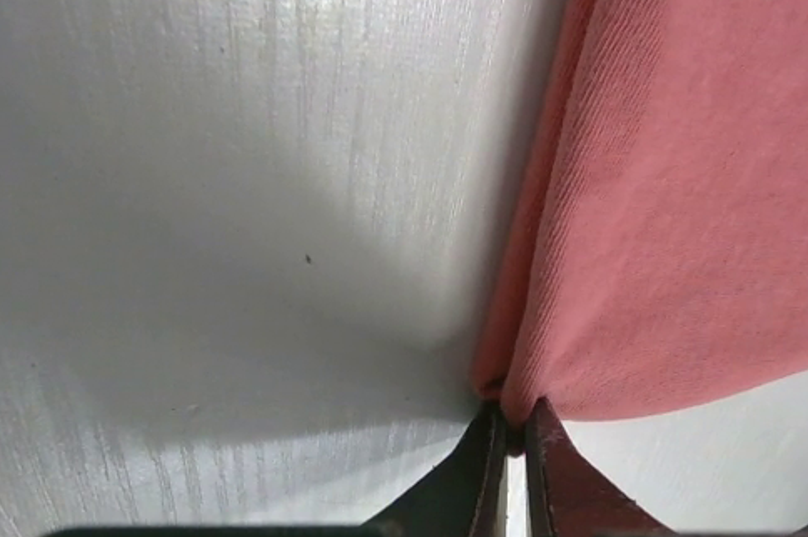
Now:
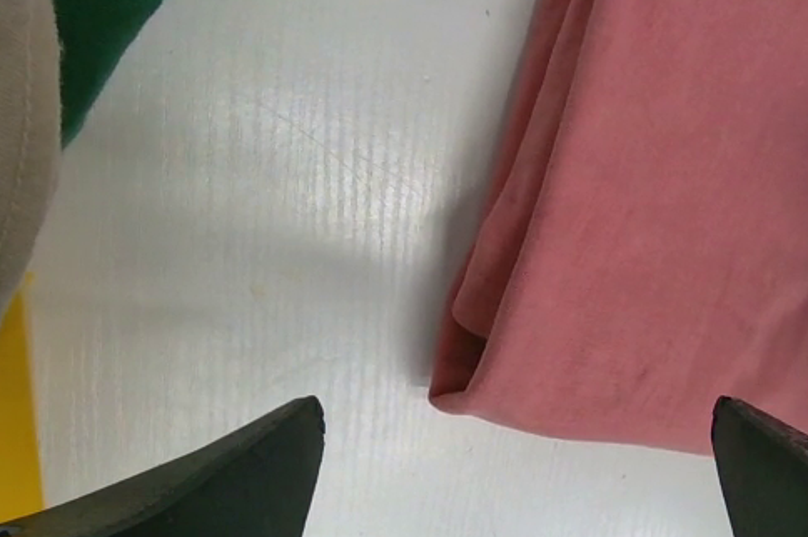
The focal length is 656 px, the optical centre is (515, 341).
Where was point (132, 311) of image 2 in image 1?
out of view
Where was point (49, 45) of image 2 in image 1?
out of view
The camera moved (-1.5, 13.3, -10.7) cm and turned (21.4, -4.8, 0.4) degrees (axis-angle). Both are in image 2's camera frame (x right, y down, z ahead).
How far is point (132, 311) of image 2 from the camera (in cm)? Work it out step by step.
In image 1: out of view, so can't triangulate
Estimated depth ≈ 18.2 cm
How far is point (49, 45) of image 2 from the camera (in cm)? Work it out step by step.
In image 1: out of view, so can't triangulate
Estimated depth ≈ 9.6 cm
